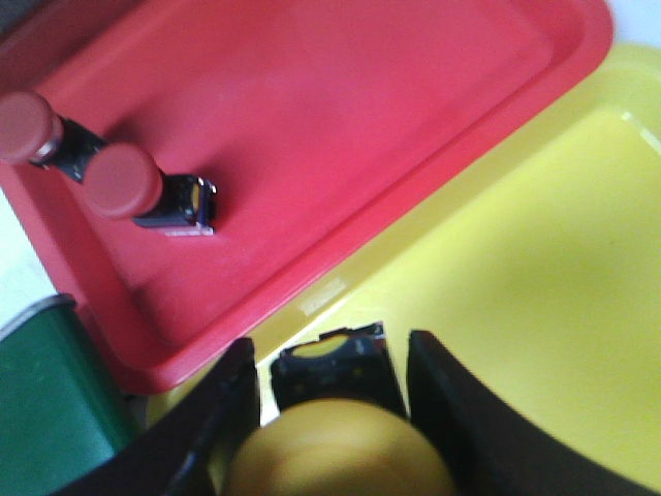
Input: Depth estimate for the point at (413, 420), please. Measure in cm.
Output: 10.6cm
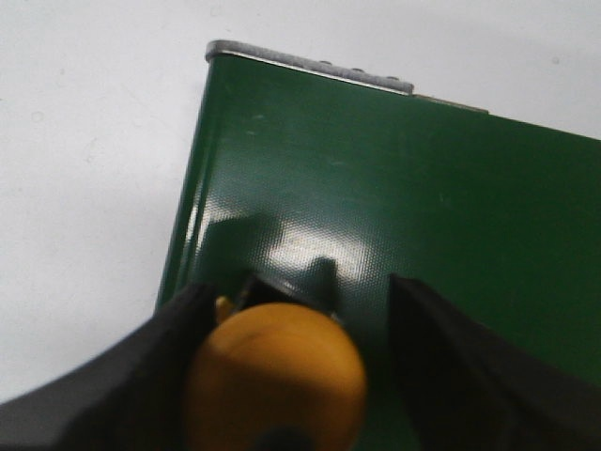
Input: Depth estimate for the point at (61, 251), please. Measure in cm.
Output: 22.8cm
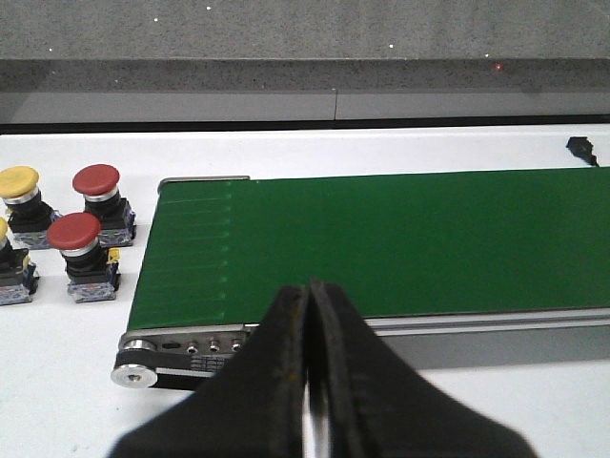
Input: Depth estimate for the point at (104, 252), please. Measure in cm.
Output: 38.5cm
